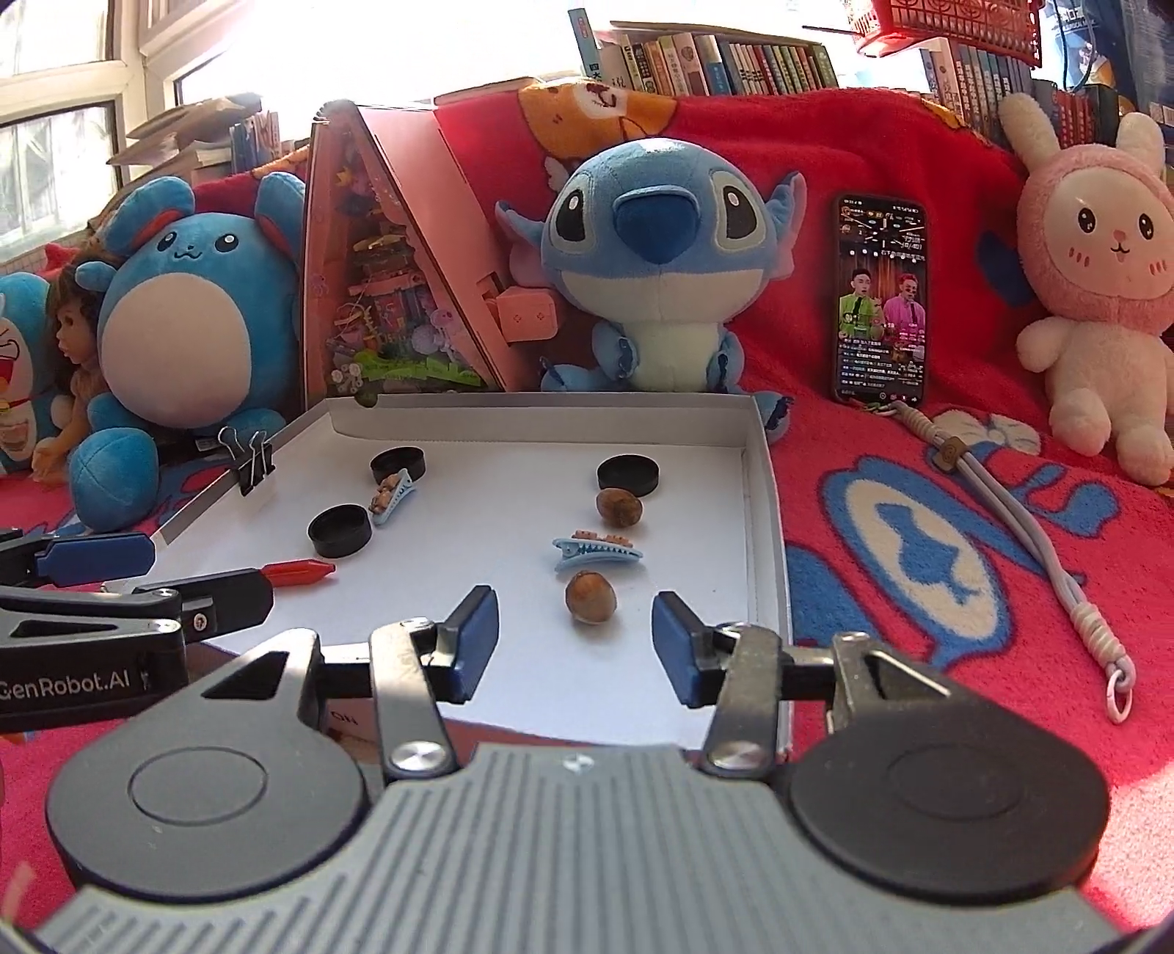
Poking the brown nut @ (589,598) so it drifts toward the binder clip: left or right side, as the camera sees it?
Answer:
right
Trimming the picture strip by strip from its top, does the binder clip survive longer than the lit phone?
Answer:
yes
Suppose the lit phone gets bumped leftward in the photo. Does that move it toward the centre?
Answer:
yes
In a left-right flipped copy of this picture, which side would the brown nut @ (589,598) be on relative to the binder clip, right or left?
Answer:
left
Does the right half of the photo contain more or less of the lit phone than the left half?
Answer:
more
